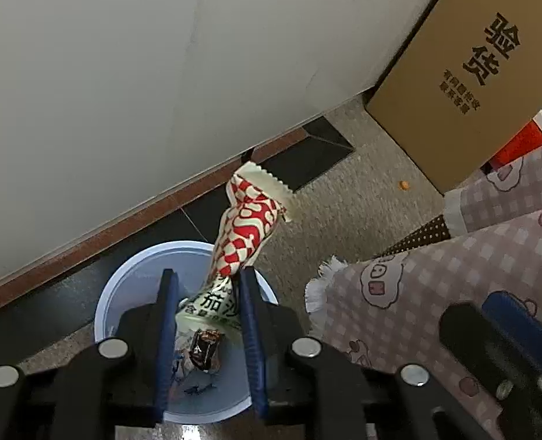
pixel x=195, y=312 range from camera: 113 millimeters
the red-and-white snack wrapper at pixel x=244, y=231 camera distance: 130 millimeters
pixel x=194, y=142 depth estimate: 620 millimeters
the light blue trash bin at pixel x=127, y=284 observed depth: 456 millimeters
the cardboard box at pixel x=488, y=63 depth beyond pixel x=31, y=298: 274 millimeters
pixel x=432, y=359 depth (from camera): 316 millimeters
shallower of pixel x=167, y=323 and pixel x=364, y=308: pixel x=167, y=323
